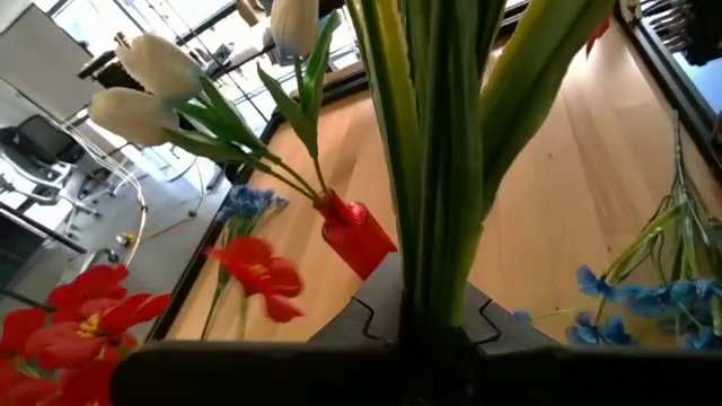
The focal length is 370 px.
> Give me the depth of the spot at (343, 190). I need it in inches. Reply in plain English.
23 inches.
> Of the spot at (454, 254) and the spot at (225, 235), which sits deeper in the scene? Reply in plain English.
The spot at (225, 235), by depth.
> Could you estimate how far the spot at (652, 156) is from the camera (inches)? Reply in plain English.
Roughly 15 inches from the viewpoint.
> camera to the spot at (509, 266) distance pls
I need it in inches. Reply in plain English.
Depth: 15 inches.
